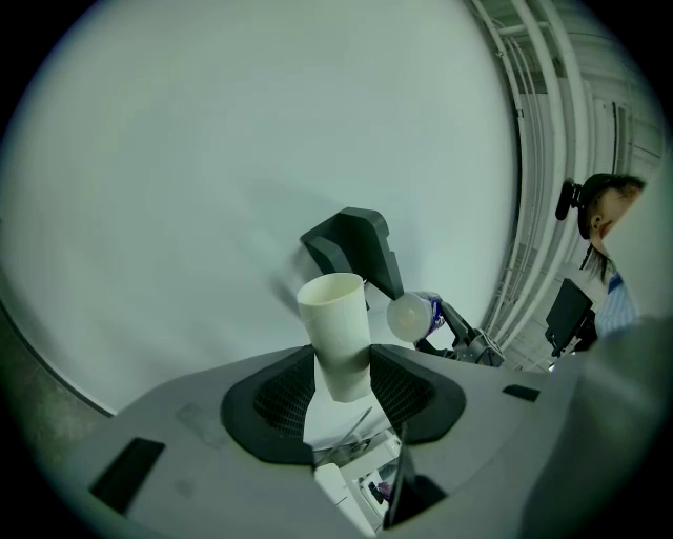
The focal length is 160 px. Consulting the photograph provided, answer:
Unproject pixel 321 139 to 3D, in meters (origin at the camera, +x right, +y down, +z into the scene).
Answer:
(-0.027, -0.195, 0.199)

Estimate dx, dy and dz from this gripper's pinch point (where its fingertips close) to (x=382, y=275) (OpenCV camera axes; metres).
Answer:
(0.066, -0.043, 0.155)

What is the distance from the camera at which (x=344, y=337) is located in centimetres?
9.6

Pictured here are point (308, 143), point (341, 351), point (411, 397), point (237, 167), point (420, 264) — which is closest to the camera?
point (411, 397)

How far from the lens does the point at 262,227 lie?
0.702 ft

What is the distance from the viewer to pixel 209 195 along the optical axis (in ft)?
0.539

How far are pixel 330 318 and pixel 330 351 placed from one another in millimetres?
25

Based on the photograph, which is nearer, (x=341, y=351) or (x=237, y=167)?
(x=341, y=351)

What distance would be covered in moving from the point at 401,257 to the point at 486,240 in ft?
2.278

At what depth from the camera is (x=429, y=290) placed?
49.5 cm

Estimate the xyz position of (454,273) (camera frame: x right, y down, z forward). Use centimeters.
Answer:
(46.5, 1.6, 55.7)

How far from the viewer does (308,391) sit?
3.76 inches

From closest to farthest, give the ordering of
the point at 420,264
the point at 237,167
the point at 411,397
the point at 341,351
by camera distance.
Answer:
1. the point at 411,397
2. the point at 341,351
3. the point at 237,167
4. the point at 420,264

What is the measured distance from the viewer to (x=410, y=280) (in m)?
0.422

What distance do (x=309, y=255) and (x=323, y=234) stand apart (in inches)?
1.66

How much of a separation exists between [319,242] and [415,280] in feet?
1.097

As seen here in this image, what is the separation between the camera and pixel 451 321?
26.8 centimetres

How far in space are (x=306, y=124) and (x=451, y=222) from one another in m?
0.469

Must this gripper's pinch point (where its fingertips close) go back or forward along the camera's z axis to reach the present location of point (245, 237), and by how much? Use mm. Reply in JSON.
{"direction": "forward", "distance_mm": 98}

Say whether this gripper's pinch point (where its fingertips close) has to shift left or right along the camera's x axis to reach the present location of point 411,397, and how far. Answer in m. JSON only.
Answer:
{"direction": "right", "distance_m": 0.029}

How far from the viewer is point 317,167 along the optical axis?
0.214 metres

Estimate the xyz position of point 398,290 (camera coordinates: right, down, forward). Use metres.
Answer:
(0.101, 0.036, 0.261)

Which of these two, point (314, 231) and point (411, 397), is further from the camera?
point (314, 231)

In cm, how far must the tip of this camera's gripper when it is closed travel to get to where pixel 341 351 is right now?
1.4

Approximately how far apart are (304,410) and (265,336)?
0.752ft

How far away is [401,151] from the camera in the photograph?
26.1 cm

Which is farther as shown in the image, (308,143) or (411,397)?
(308,143)
